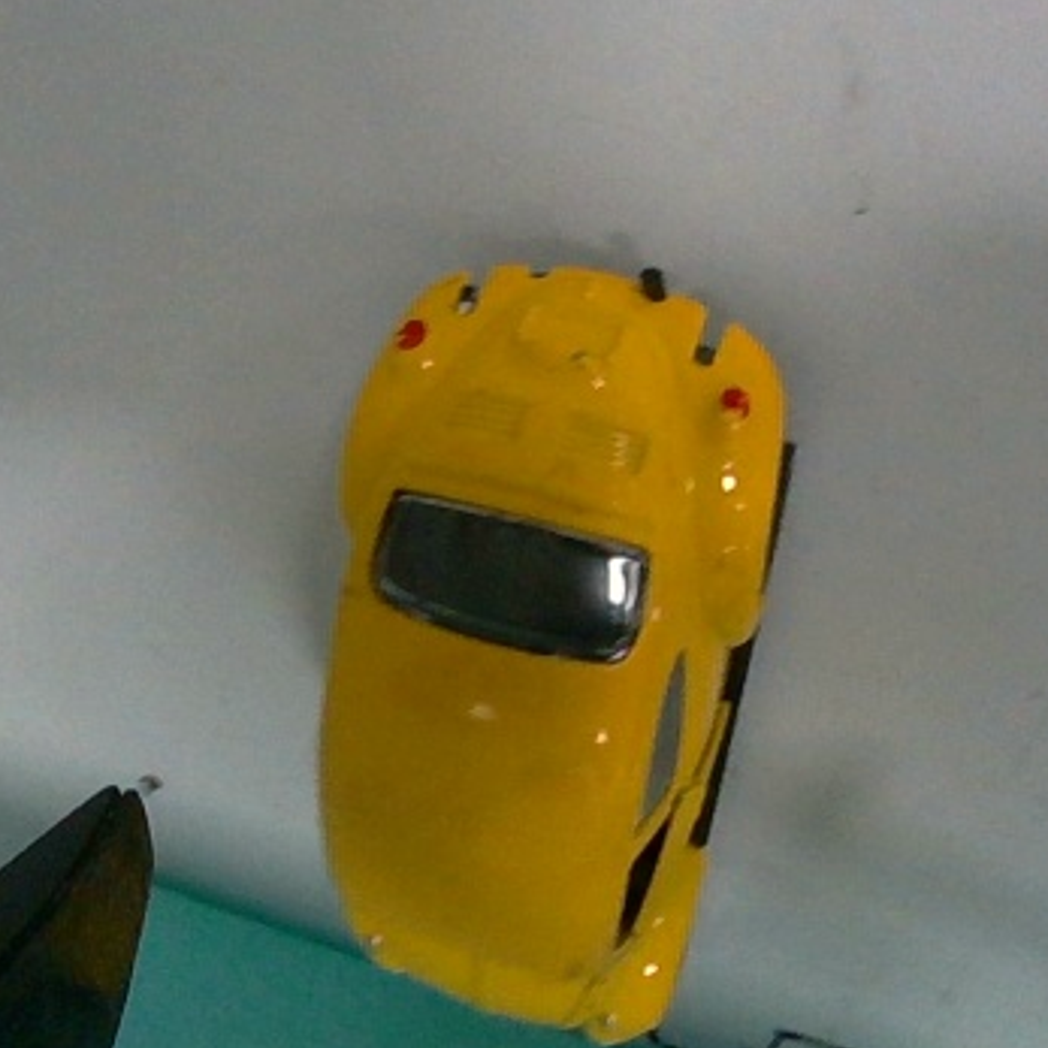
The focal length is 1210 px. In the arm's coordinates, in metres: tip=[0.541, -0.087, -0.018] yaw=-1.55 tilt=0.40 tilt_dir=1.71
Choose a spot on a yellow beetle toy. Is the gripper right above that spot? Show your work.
Yellow beetle toy: pixel (545, 644)
Going straight down, the gripper lands at: (634, 749)
Gap right in the image ≈ -0.009 m
Gap up in the image ≈ 0.008 m
Image right, in the arm's axes = (cos(yaw), sin(yaw)) = (cos(-1.55), sin(-1.55)) = (0.021, -1.000)
Image up, in the arm's axes = (-sin(yaw), cos(yaw)) = (1.000, 0.021)
Move = gap right * image right + gap up * image up = -0.009 * (0.021, -1.000) + 0.008 * (1.000, 0.021) = (0.008, 0.009) m
Target = tip + move = (0.541, -0.087) + (0.008, 0.009) = (0.549, -0.078) m
Distance to move = sqrt(0.008^2 + 0.009^2) = 0.012 m
Lined up (within 0.02 m)? 0.012 < 0.02, so yes
